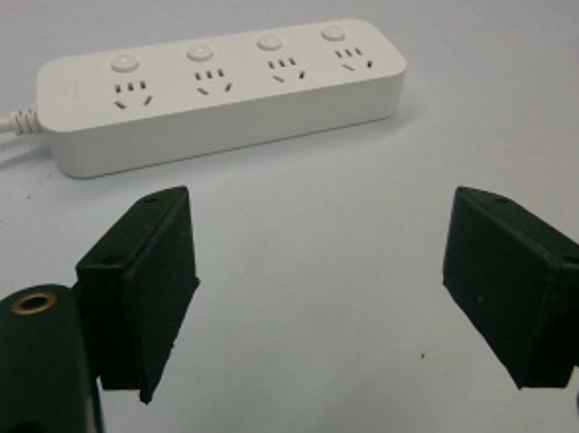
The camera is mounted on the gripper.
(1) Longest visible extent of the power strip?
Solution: Approx. 7.8 inches
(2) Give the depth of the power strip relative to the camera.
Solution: Approx. 8.5 inches
